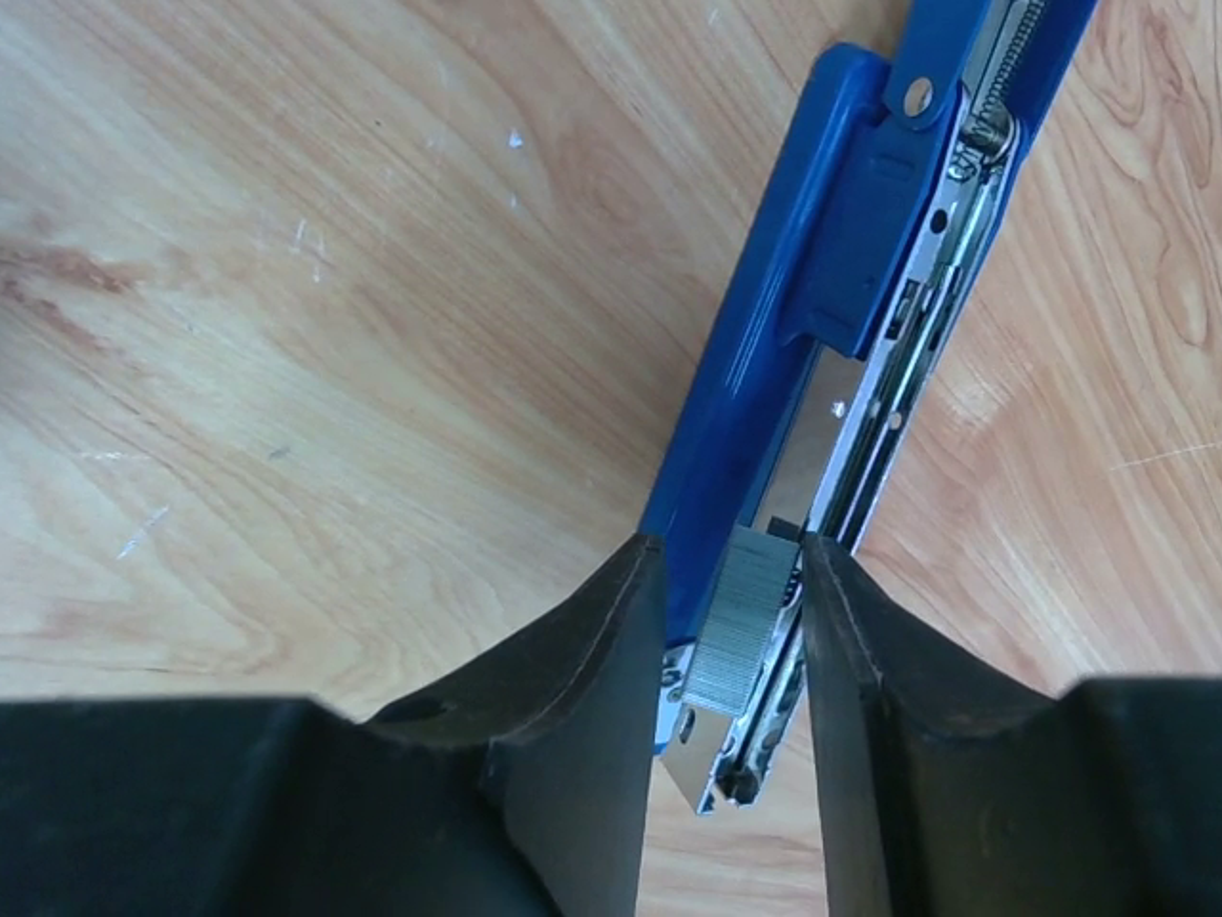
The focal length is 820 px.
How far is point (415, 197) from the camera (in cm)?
11.8
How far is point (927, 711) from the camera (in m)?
0.07
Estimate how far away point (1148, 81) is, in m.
0.18
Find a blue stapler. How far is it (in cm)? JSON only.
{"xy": [913, 125], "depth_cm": 12.7}
